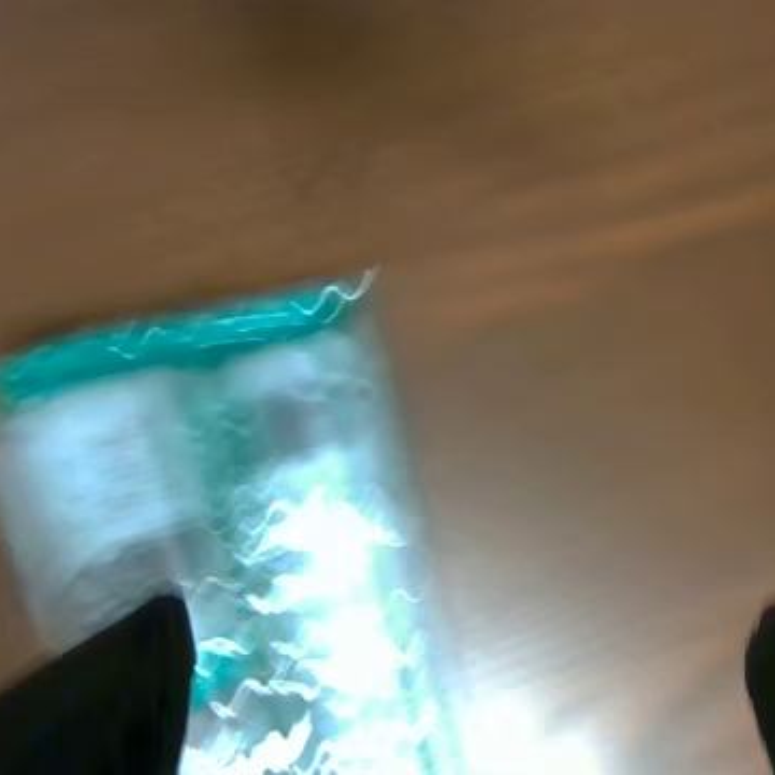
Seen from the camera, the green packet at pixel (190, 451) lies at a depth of 273 millimetres.
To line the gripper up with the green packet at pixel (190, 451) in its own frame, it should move 113 millimetres left and 70 millimetres down.
